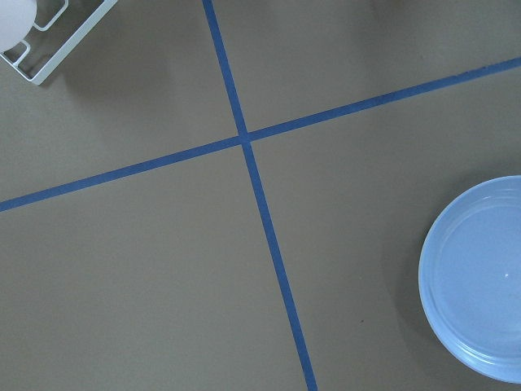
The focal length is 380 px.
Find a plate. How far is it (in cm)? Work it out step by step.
Location: (469, 274)
Endpoints: (469, 190), (469, 366)
Apparent size = 366 - 190 = 176 px
Real size ~ 17.4 cm
Depth = focal length * real size / apparent size = 380 * 17.4 / 176 = 37.6 cm
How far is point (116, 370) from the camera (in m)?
0.40
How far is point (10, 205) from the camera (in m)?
0.41
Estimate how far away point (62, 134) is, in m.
0.41
